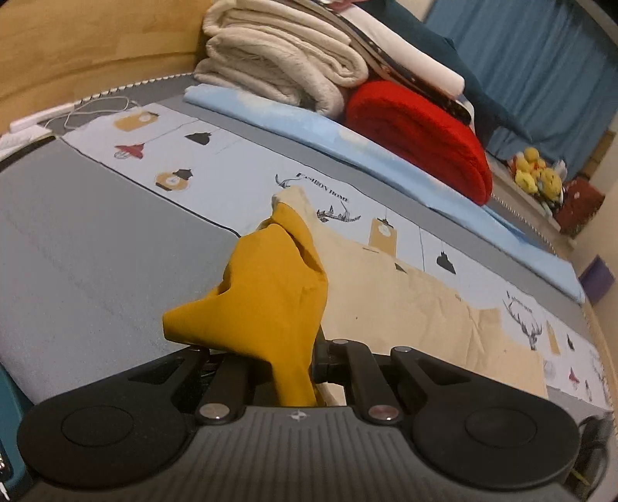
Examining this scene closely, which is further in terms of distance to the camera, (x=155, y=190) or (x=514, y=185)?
(x=514, y=185)

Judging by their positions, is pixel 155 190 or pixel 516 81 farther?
pixel 516 81

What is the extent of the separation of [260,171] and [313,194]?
11.6cm

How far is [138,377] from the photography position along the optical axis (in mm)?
71

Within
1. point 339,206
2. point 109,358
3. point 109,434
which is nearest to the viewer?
point 109,434

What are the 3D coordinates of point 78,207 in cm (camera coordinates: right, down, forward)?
(-33.6, -7.4, 32.7)

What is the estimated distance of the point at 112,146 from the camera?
17.62 inches

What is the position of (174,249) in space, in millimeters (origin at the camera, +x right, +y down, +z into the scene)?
(-167, -10, 349)

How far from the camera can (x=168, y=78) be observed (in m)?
0.772

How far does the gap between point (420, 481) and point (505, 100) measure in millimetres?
2246

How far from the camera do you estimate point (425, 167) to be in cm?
82.9

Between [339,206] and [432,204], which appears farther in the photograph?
[432,204]

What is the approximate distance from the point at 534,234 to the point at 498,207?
0.304 meters

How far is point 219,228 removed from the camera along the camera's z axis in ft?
1.327

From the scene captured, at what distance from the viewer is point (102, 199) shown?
0.356 meters

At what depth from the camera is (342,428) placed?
0.181 ft

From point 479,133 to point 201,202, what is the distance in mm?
1030

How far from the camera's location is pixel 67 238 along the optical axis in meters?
0.288

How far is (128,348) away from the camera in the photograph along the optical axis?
0.238m

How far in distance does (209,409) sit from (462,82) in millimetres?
1052

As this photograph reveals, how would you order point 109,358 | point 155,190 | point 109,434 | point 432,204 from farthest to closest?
point 432,204, point 155,190, point 109,358, point 109,434

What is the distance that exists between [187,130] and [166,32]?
0.460 m

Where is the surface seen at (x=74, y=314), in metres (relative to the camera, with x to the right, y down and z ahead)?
(-0.247, 0.062, 0.232)
